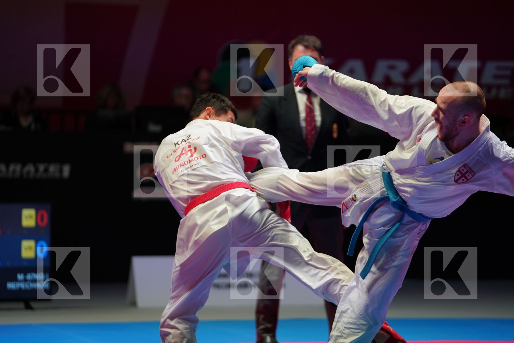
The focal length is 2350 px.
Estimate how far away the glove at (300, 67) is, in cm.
940.0
